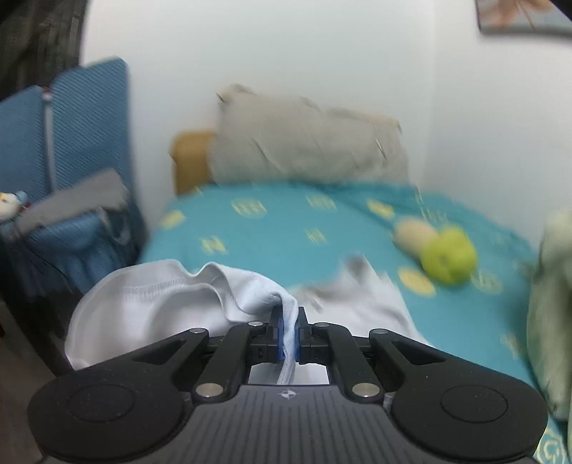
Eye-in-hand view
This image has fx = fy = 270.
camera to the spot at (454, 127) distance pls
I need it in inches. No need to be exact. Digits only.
35
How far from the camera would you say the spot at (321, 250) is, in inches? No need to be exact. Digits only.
19
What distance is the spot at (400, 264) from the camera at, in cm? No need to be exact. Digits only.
46
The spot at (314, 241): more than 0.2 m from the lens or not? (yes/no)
Yes
